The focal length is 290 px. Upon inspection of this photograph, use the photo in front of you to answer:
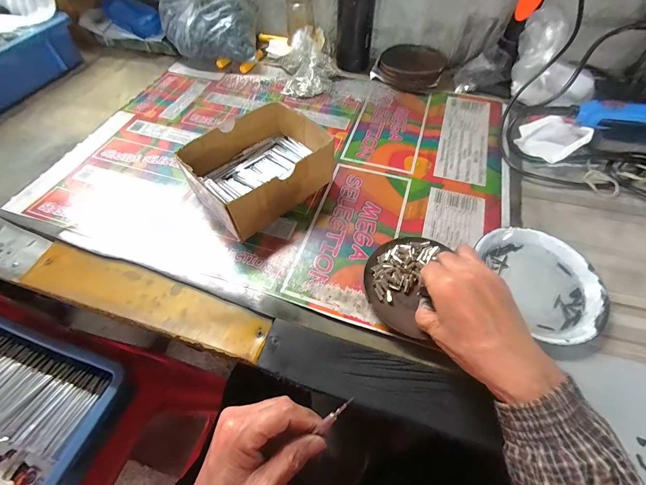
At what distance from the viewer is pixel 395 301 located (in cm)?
30.8

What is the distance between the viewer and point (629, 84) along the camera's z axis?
0.485m

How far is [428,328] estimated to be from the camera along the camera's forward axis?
26.4 centimetres

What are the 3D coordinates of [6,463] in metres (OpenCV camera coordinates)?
(-0.401, 0.279, 0.373)

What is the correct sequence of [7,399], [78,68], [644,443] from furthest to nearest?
[78,68] > [7,399] > [644,443]

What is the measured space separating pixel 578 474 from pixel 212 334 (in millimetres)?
292

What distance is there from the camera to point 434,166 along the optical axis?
0.431 meters

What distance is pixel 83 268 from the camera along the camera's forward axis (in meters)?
0.335

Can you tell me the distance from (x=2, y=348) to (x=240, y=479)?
0.433m

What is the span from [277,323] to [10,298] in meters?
1.092

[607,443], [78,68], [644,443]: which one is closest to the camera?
[607,443]

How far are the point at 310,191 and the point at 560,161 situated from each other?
0.373m

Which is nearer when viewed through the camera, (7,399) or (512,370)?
(512,370)

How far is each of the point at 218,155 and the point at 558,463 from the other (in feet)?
1.423

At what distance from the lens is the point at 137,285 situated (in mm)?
325

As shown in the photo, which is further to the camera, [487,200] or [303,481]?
[303,481]

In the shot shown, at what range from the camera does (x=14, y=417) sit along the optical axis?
351 mm

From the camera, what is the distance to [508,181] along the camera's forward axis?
41.2 cm

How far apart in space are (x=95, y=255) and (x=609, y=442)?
0.483m

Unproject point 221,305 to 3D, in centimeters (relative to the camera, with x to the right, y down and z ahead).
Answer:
(-10.7, 6.6, 31.1)

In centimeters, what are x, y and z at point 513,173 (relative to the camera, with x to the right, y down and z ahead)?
(27.4, -9.9, 42.3)

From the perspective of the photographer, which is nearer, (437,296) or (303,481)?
(437,296)

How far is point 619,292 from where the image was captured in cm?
32.3
